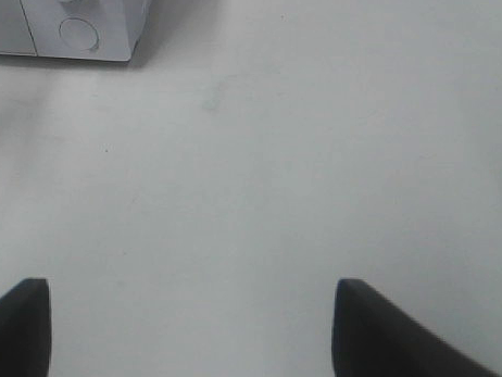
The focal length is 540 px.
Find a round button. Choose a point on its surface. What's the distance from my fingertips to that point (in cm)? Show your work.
Where the fingertips would meet: pixel (194, 315), depth ≈ 12.0 cm
Round button: pixel (80, 37), depth ≈ 50.3 cm
Ahead = object depth - fingertip depth = 50.3 - 12.0 = 38.3 cm
Right of the fingertips ≈ -10.4 cm
Down from the fingertips ≈ -15.8 cm
Total distance = sqrt(ahead^2 + right^2 + down^2) = sqrt(38.3^2 + (-10.4)^2 + (-15.8)^2) = 42.7 cm
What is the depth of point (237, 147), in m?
0.471
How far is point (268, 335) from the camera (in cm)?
36.5
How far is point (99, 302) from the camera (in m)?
0.384
